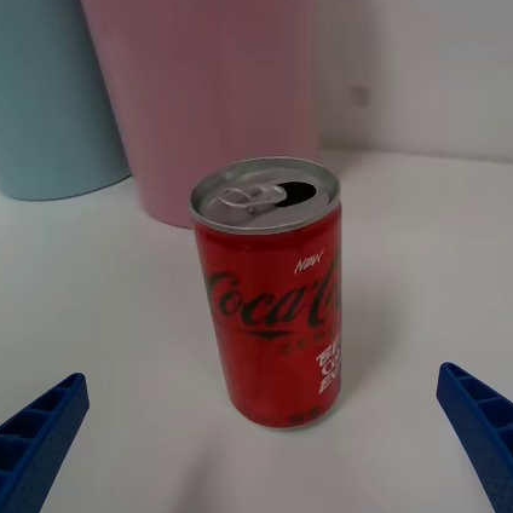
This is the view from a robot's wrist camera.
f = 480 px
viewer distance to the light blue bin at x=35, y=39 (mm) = 338
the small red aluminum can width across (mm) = 48
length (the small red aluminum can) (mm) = 110
